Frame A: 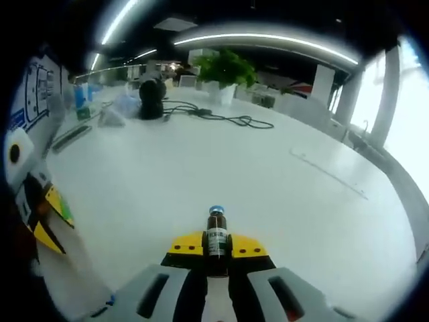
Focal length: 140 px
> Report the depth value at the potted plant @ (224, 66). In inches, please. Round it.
23
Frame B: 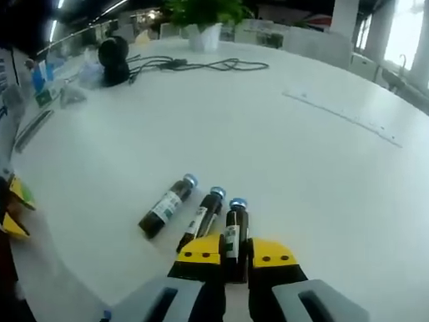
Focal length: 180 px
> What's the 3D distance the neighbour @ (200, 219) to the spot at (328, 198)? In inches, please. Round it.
5
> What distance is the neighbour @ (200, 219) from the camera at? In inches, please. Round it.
5
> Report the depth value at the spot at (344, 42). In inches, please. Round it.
33
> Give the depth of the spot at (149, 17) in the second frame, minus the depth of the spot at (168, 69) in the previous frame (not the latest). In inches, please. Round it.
-33
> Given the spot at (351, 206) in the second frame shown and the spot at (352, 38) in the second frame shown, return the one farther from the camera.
spot at (352, 38) in the second frame shown
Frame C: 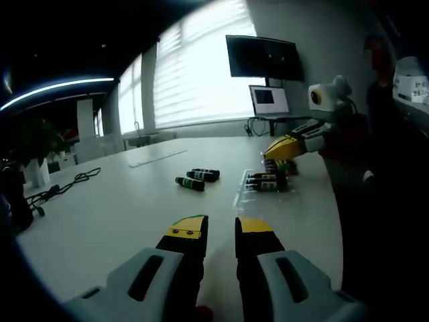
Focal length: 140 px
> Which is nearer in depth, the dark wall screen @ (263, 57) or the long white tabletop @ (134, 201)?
long white tabletop
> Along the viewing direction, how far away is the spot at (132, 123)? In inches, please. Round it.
125
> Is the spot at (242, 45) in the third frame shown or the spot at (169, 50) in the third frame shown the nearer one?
spot at (242, 45) in the third frame shown
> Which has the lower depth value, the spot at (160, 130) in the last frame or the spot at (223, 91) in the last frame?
spot at (223, 91) in the last frame
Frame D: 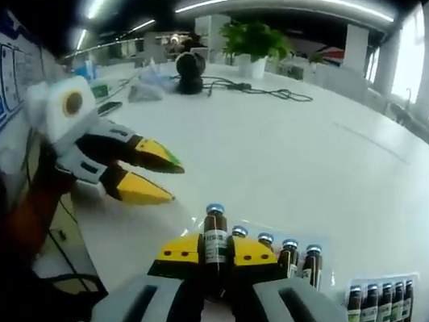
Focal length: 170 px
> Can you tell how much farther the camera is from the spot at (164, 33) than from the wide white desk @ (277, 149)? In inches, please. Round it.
147
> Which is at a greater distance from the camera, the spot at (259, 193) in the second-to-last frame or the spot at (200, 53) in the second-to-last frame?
spot at (200, 53) in the second-to-last frame
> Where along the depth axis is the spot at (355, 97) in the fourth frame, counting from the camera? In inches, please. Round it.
47
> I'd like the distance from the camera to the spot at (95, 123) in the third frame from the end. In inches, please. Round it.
11
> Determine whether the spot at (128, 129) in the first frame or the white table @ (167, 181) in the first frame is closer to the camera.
white table @ (167, 181) in the first frame
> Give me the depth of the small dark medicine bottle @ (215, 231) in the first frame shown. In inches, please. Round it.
4
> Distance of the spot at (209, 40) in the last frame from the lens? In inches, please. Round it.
132
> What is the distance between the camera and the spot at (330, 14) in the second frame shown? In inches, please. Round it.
96
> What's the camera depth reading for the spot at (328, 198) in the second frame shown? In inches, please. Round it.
6
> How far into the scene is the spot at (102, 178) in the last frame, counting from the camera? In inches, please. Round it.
5
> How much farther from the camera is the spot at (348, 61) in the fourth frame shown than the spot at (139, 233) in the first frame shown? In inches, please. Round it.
104
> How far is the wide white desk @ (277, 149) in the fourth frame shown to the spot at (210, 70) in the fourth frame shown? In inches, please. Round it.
35
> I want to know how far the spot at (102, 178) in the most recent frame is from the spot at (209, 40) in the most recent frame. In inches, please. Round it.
171
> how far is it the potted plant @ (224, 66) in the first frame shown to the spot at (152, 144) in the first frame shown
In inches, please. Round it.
22
